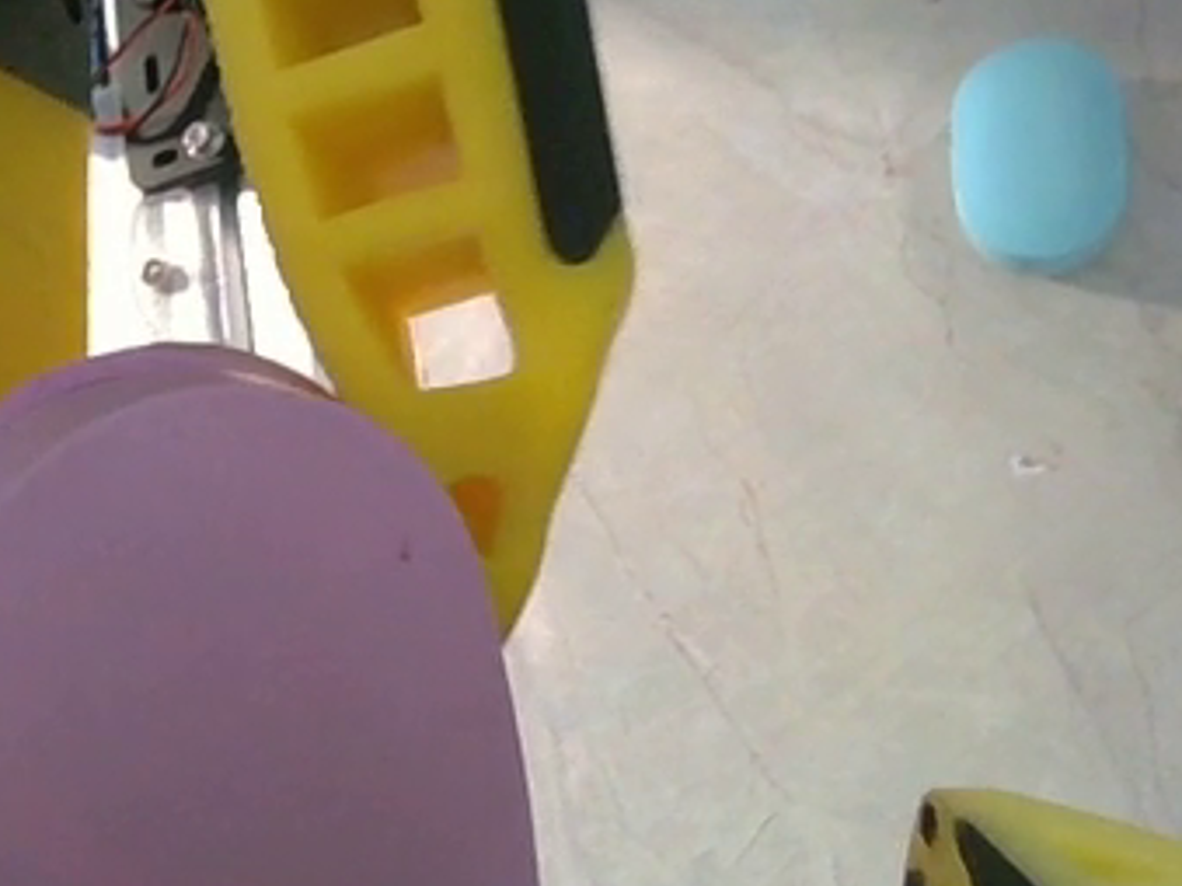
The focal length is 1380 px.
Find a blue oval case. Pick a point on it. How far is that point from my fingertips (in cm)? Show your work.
Where the fingertips would meet: pixel (434, 867), depth ≈ 9.3 cm
Blue oval case: pixel (1037, 137), depth ≈ 34.3 cm
Ahead = object depth - fingertip depth = 34.3 - 9.3 = 25.0 cm
Right of the fingertips ≈ 15.5 cm
Down from the fingertips ≈ -8.8 cm
Distance = √(ahead² + right² + down²) = √(25.0² + 15.5² + (-8.8)²) = 30.7 cm
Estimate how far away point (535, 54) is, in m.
0.091
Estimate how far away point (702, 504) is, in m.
0.383
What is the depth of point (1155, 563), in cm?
33.2
